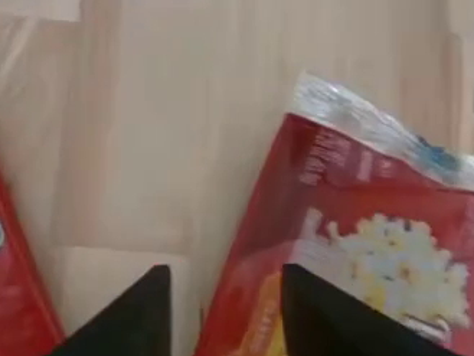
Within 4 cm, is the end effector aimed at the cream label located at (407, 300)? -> no
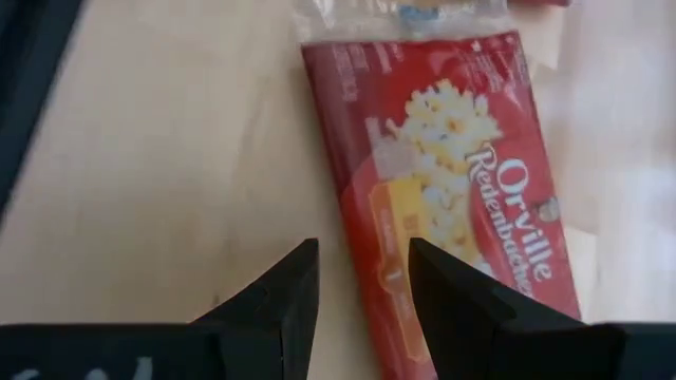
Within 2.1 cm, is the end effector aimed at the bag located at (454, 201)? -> no
